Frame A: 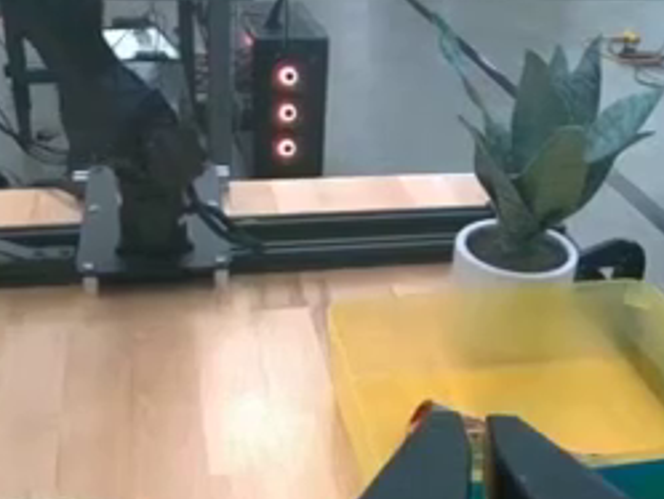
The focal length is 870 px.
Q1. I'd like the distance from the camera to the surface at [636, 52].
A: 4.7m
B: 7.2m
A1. A

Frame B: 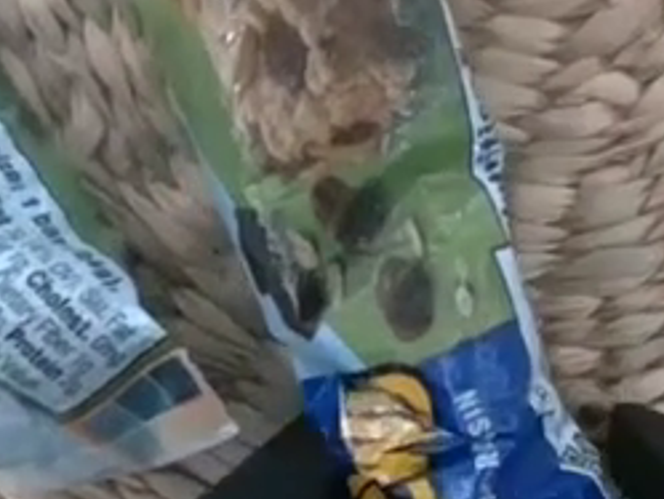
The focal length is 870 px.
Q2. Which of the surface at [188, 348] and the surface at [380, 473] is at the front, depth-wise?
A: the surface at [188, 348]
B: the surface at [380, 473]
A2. B

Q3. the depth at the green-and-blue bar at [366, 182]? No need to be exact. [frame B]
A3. 0.1m.

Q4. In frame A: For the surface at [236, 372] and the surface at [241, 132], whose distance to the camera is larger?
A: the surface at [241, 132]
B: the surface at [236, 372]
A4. A

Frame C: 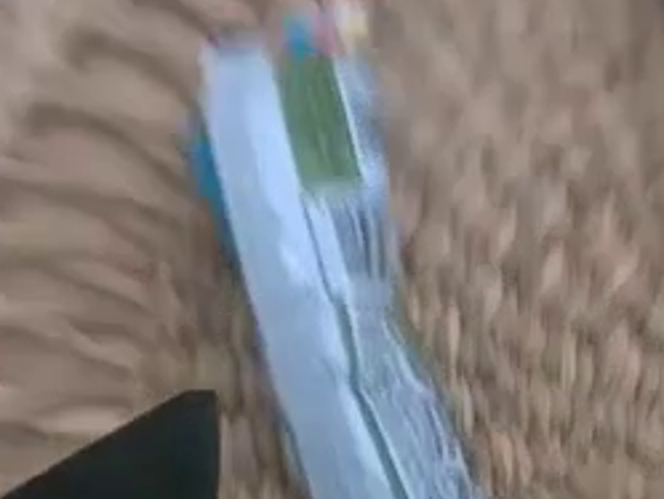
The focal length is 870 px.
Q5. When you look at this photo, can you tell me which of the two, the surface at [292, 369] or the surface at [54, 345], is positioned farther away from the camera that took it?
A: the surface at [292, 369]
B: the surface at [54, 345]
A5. B

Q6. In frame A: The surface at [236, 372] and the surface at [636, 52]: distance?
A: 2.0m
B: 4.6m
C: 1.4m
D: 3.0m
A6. B

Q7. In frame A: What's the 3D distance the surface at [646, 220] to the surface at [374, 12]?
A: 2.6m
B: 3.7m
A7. A

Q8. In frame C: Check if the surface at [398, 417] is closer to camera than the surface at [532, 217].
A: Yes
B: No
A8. A

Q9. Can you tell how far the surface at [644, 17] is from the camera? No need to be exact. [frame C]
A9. 0.2m.

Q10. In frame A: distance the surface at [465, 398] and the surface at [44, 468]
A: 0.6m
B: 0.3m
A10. B

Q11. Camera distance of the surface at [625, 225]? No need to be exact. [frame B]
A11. 0.1m.

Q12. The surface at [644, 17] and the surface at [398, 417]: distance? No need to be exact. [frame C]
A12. 0.1m.

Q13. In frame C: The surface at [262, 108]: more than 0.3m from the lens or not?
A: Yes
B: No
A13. B

